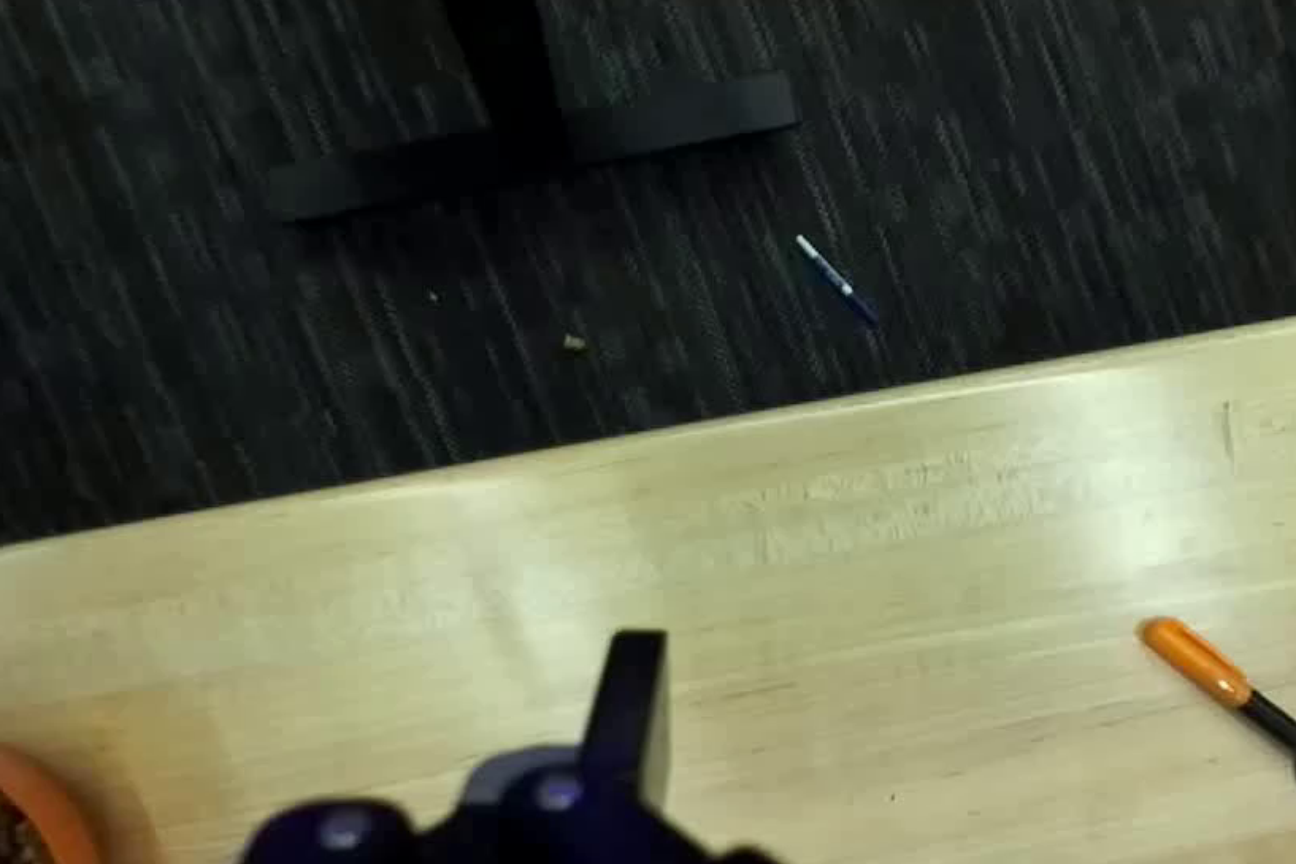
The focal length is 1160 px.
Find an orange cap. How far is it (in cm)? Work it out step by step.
Position in the image: (1168, 636)
Edges: (1149, 622), (1248, 701)
Apparent span = sqrt((1248 - 1149)**2 + (701 - 622)**2) = 127 px
Actual span ~ 4.4 cm
Distance from the camera = focal length * actual span / apparent span = 1160 * 4.4 / 127 = 40.2 cm
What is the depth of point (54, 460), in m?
1.31
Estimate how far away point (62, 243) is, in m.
1.30
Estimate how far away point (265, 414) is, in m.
1.33
